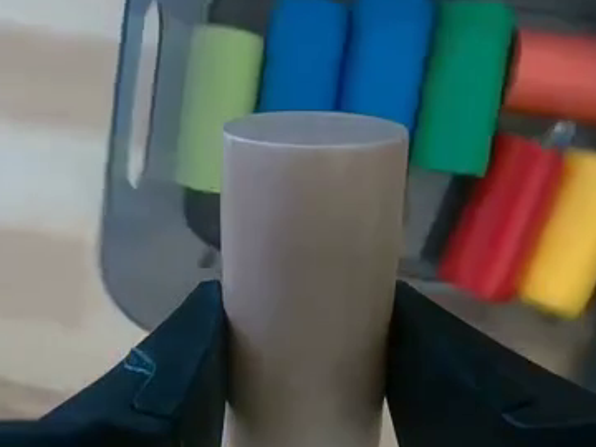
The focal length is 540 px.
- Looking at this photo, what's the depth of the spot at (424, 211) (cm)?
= 23.6
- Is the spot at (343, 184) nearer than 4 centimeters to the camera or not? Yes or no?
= No.
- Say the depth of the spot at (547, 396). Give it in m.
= 0.065
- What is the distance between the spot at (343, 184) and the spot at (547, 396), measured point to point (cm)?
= 3.7
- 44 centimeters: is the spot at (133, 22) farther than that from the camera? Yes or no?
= No.
